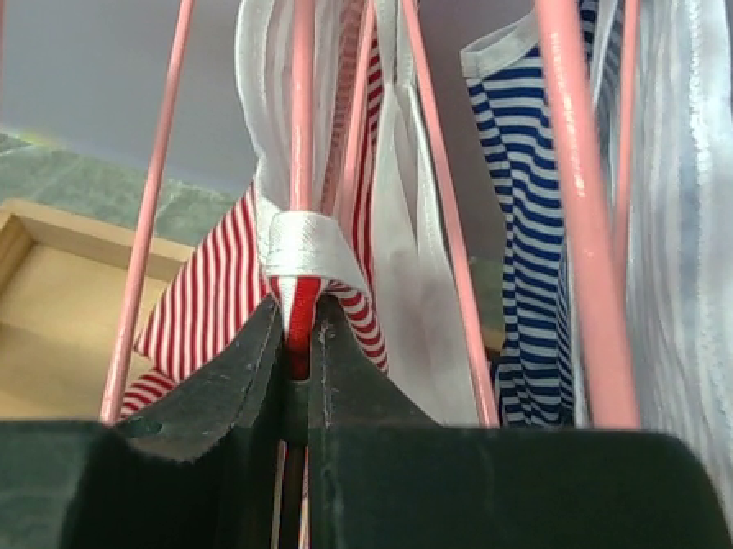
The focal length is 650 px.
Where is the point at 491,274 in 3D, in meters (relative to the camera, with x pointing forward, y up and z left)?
(0.572, 0.001, -0.108)

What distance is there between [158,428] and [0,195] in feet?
2.020

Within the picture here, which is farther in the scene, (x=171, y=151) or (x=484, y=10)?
(x=171, y=151)

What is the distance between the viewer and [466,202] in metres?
0.532

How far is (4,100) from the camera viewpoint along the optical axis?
1.955 feet

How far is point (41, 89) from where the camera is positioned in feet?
1.857

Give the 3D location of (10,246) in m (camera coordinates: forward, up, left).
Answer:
(0.526, 0.023, 0.302)

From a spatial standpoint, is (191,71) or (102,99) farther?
(102,99)

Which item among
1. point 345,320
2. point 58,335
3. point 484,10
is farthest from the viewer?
point 58,335

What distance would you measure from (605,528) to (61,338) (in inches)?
21.77

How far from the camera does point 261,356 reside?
0.103m

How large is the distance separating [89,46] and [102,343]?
0.801 feet

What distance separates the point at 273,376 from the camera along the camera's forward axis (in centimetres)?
9.8

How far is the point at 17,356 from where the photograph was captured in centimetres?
50.8

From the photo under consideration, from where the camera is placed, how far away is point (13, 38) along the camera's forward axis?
51.8cm

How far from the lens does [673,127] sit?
17.3cm

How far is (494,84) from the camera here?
1.033 feet

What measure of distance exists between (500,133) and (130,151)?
408mm

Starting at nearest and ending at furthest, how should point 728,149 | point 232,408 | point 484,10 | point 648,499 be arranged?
point 648,499
point 232,408
point 728,149
point 484,10

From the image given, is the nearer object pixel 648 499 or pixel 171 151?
pixel 648 499

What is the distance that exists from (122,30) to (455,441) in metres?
0.524

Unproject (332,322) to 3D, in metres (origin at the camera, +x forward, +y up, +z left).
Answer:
(0.123, -0.009, 0.007)

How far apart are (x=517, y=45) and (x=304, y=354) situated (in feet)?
0.762
